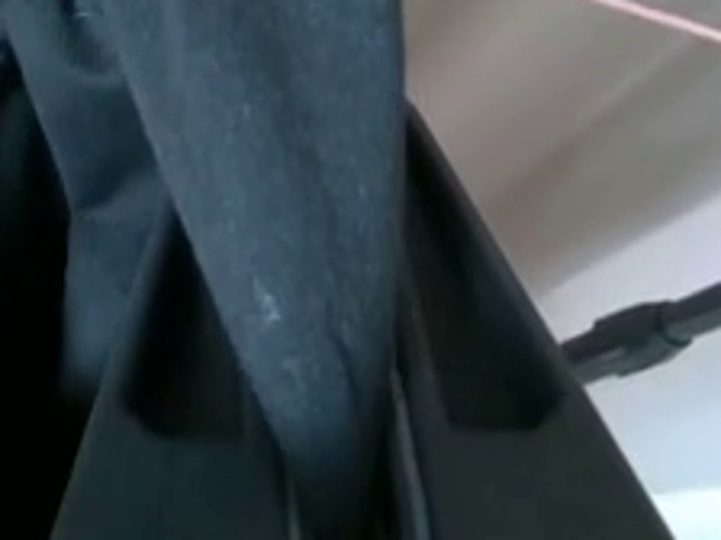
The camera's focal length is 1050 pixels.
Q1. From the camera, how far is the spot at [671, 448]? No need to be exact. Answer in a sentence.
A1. From the viewpoint of this photo, the spot at [671, 448] is 106 centimeters away.

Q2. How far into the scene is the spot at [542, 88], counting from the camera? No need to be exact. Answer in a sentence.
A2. Looking through the camera, the spot at [542, 88] is about 98 centimeters away.

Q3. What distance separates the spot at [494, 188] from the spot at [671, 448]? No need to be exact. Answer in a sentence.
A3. A straight line from the spot at [494, 188] to the spot at [671, 448] would be 31 centimeters long.

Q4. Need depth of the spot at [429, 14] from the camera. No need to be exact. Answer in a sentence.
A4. The camera is separated from the spot at [429, 14] by 104 centimeters.

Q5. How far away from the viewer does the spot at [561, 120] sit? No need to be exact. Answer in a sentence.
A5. Measured from the camera, the spot at [561, 120] is 101 centimeters away.

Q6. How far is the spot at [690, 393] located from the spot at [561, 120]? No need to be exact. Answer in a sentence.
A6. The spot at [561, 120] lies at a distance from the spot at [690, 393] of about 28 centimeters.

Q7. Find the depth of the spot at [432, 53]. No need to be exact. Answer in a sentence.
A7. In this image, the depth of the spot at [432, 53] is roughly 105 centimeters.

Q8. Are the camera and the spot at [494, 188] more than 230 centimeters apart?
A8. nope

